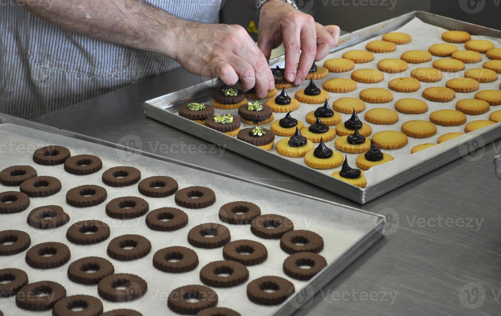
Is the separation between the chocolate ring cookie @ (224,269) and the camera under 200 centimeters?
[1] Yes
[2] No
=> 1
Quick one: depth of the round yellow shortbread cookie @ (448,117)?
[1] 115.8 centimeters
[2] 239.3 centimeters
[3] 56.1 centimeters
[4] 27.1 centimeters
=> 1
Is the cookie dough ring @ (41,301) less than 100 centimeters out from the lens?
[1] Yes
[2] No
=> 1
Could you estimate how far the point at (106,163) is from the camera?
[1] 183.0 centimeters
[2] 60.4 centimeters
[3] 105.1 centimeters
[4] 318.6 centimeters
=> 3
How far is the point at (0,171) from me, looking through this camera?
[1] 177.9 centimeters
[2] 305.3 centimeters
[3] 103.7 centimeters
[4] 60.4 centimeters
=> 3
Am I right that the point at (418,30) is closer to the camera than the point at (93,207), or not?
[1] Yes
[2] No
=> 2
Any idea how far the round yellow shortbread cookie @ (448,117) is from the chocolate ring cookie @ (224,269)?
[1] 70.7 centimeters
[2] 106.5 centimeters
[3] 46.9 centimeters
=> 3
